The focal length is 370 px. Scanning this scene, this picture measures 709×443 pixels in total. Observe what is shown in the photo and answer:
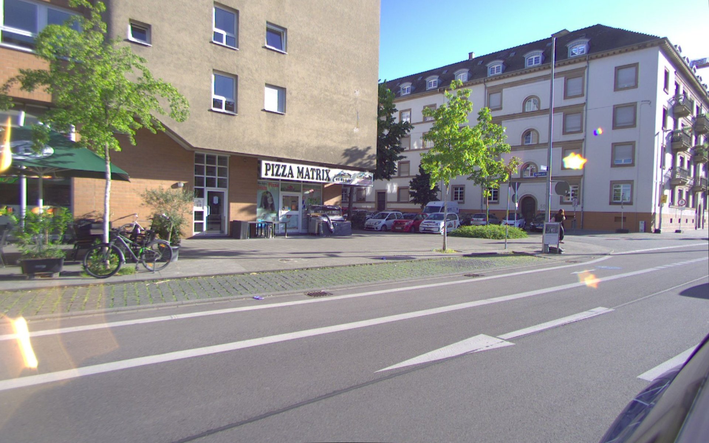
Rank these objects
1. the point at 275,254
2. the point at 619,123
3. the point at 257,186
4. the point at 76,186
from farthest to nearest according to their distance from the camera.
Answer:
the point at 619,123
the point at 257,186
the point at 76,186
the point at 275,254

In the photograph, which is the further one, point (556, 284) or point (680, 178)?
point (680, 178)

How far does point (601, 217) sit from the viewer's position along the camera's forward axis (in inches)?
1269

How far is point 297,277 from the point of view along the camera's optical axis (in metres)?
8.99

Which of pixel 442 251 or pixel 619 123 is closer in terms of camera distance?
pixel 442 251

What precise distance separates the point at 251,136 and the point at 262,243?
4988 millimetres

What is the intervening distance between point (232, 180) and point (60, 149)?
878cm

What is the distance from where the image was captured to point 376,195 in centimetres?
4923

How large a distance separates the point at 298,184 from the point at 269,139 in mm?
3470

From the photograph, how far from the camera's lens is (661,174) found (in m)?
30.5

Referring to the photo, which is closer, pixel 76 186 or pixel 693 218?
pixel 76 186

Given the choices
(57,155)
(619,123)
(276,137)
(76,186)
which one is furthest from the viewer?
(619,123)

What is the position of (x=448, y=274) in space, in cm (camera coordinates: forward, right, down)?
(1034, 280, 154)

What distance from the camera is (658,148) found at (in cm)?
2970

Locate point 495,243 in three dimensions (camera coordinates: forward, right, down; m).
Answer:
(17.13, 6.81, 1.16)

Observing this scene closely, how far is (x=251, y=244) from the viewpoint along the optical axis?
14109mm

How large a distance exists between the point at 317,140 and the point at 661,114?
97.2 feet

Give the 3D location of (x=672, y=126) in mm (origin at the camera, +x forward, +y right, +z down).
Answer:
(30000, 26462, -7179)

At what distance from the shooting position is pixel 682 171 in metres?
35.4

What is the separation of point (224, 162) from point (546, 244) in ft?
48.7

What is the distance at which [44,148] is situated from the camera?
8.52 meters

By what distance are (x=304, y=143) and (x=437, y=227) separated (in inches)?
403

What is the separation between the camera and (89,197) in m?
13.9
